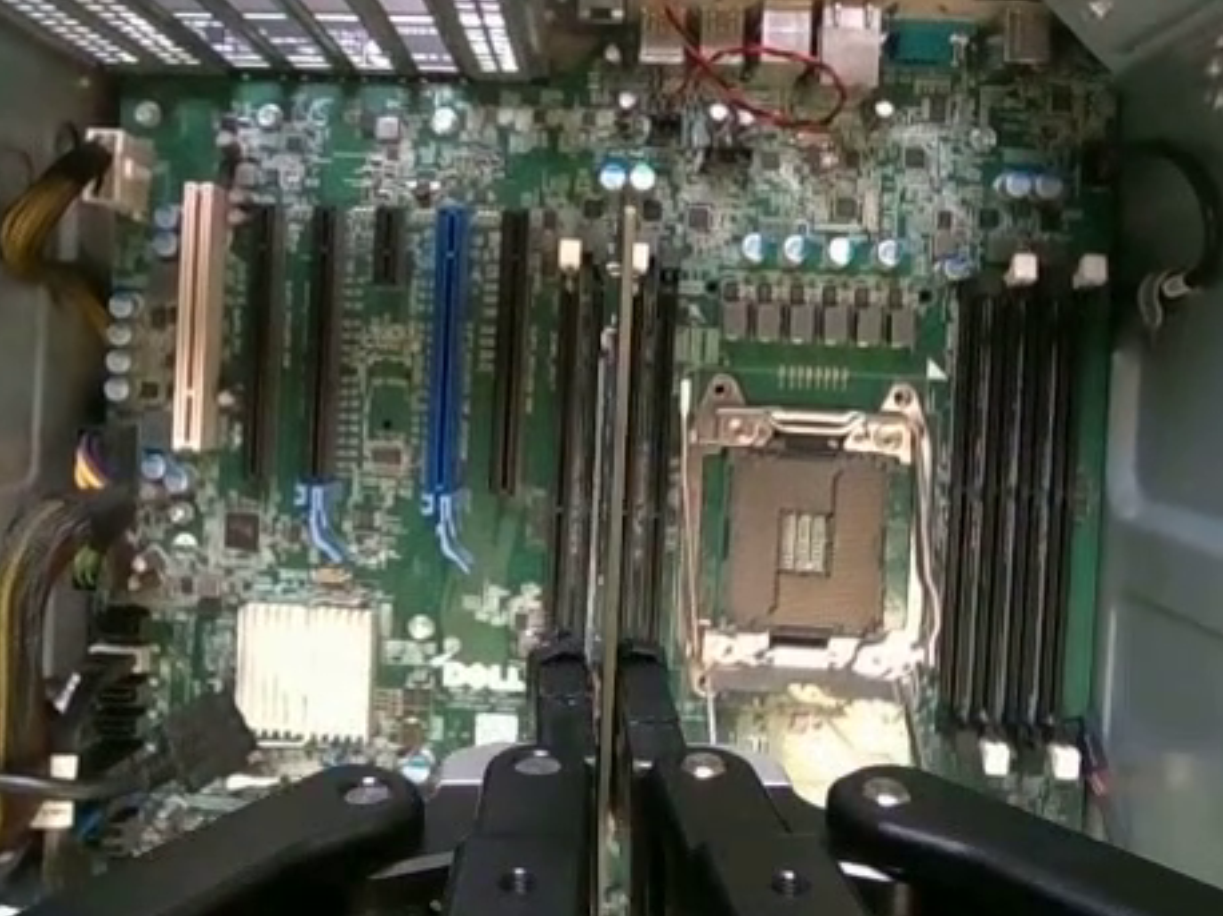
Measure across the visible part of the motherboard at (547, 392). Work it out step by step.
Real size ≈ 31.7 cm
Opposite edges: (106, 370), (1101, 420)
Size in pixels = √((1101 − 106)² + (420 − 370)²) = 996 px
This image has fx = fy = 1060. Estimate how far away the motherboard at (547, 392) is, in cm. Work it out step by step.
Distance = focal length × real size ÷ size in pixels = 1060 × 31.7 ÷ 996 = 33.7 cm
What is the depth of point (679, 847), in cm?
9.7
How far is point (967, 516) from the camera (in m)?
0.325
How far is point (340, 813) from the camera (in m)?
0.098
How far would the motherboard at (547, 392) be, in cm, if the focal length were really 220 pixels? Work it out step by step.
Distance = focal length × real size ÷ size in pixels = 220 × 31.7 ÷ 996 = 7.0 cm
